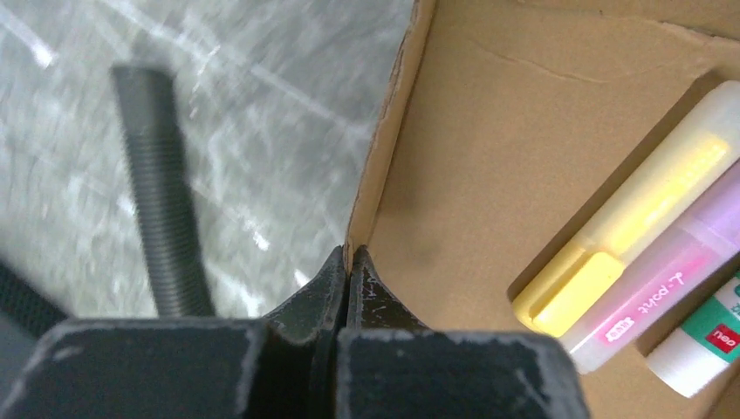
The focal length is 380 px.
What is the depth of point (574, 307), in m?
0.153
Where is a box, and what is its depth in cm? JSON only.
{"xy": [556, 85], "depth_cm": 15.2}
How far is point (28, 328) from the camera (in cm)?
22.3
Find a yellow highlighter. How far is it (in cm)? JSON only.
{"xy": [697, 152], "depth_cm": 13.7}
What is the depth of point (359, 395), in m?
0.031
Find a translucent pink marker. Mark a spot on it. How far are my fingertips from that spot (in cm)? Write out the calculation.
Where the fingertips would meet: at (353, 256), depth ≈ 14.9 cm
Translucent pink marker: at (697, 244), depth ≈ 14.4 cm
Ahead = object depth − fingertip depth = 14.4 − 14.9 = -0.5 cm
Right of the fingertips ≈ 13.3 cm
Down from the fingertips ≈ -0.5 cm
Total distance = √(ahead² + right² + down²) = √((-0.5)² + 13.3² + (-0.5)²) = 13.3 cm
